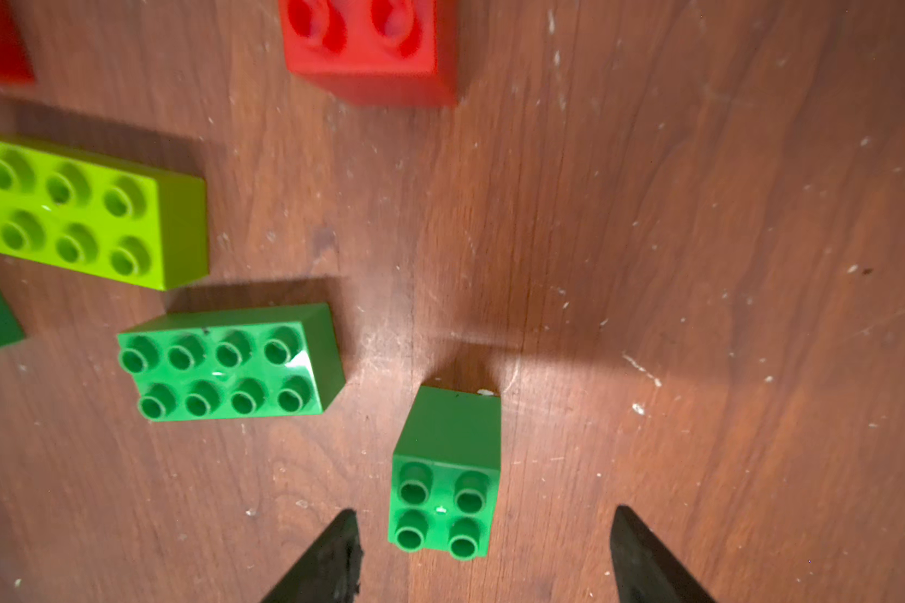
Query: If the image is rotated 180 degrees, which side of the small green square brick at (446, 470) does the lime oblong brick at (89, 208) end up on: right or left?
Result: right
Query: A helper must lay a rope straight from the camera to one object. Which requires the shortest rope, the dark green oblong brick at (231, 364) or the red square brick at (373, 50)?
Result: the red square brick
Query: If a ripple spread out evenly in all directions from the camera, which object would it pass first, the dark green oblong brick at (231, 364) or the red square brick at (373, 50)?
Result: the red square brick
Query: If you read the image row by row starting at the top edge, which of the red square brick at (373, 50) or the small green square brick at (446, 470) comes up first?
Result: the red square brick
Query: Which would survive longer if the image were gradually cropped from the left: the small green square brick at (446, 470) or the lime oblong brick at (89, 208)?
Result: the small green square brick
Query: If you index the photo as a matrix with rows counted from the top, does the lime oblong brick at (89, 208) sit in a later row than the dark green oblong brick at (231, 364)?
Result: no
